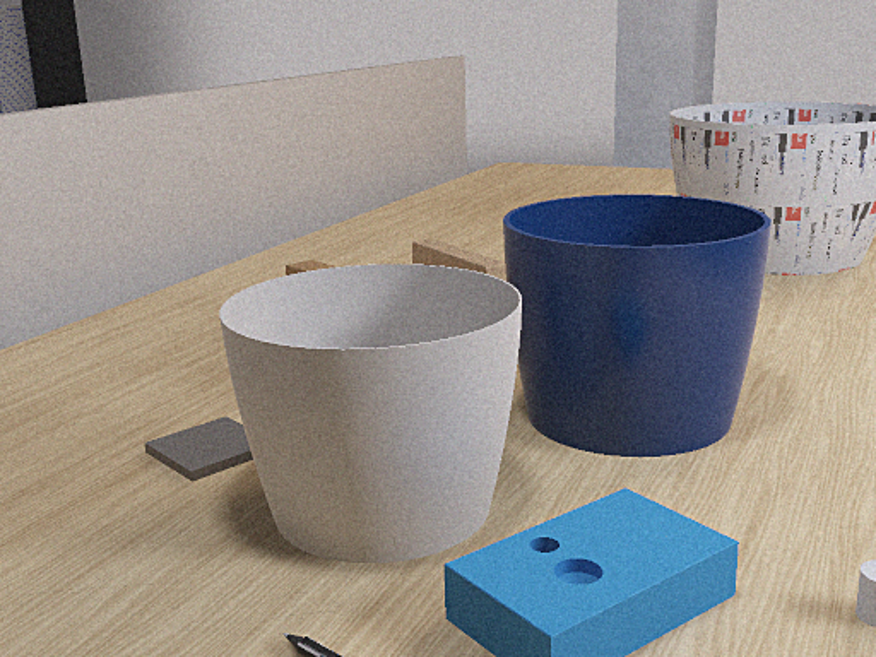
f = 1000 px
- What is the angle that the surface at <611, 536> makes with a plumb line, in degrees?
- 90 deg
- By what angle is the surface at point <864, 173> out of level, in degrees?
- 82 deg
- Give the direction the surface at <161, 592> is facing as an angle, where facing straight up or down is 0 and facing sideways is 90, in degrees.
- 0 deg
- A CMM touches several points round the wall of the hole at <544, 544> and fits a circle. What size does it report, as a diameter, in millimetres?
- 14 millimetres
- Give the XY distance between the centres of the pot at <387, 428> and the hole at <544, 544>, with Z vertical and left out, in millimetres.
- 125 millimetres
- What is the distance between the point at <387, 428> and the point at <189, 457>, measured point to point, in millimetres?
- 200 millimetres
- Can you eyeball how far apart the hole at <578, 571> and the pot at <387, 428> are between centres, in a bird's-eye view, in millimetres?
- 151 millimetres
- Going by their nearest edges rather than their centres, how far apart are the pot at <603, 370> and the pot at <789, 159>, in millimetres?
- 293 millimetres
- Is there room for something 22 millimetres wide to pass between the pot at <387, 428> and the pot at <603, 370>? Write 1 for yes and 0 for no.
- 1
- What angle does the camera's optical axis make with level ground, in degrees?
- 18 deg
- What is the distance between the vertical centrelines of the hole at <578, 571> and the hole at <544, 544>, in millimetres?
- 26 millimetres
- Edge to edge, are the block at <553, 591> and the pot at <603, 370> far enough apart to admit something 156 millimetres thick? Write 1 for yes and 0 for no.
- 0
